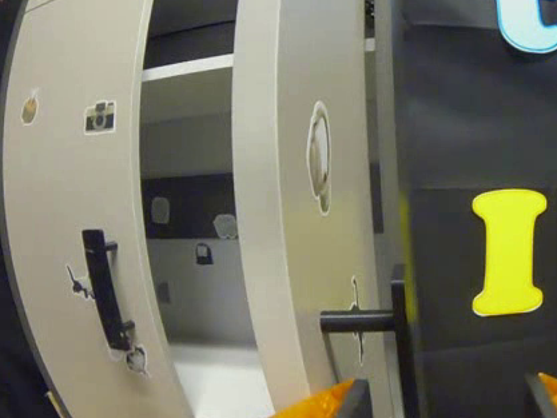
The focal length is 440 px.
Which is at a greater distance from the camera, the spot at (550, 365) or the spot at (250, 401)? The spot at (550, 365)
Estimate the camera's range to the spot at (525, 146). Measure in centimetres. ~64.1 cm
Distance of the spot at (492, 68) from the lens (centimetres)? ~65.8 cm
